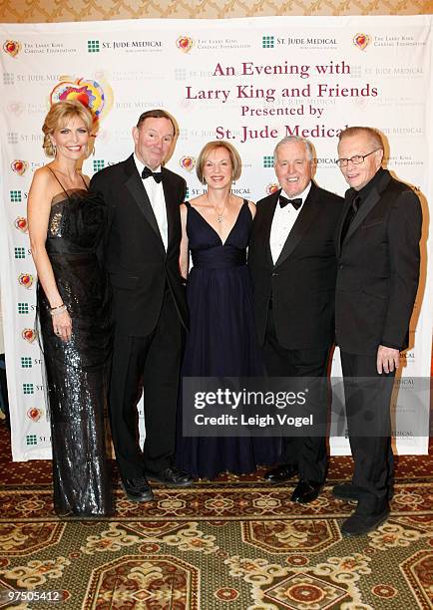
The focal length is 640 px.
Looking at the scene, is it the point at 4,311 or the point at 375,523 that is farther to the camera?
the point at 4,311

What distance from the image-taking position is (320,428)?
10.2 ft

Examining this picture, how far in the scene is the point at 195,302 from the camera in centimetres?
324

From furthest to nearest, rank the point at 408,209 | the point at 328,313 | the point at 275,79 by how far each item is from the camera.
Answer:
the point at 275,79
the point at 328,313
the point at 408,209

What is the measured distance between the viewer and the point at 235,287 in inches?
126

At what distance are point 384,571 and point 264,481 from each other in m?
0.95

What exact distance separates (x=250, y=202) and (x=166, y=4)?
4.27ft

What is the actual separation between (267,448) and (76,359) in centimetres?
122

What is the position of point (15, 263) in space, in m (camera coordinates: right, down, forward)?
(-1.15, -0.24, 3.67)

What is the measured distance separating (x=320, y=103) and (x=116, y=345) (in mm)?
1765

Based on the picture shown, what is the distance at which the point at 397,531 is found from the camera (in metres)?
2.76

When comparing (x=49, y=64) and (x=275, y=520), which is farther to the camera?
(x=49, y=64)

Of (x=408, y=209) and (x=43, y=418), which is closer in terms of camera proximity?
(x=408, y=209)

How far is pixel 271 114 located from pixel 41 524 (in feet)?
7.97

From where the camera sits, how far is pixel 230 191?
3605 mm

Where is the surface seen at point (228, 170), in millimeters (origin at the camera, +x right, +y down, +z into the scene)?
(62, -662, 3160)

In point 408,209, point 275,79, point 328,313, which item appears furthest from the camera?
point 275,79

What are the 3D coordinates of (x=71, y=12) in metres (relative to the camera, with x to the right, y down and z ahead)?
(-0.83, -1.68, 3.67)

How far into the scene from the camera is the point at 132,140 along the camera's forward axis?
11.8 ft

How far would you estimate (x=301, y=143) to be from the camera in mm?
2973

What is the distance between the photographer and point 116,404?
307 cm

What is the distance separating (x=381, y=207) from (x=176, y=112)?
1.50m

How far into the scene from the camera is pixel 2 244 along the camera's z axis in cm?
363
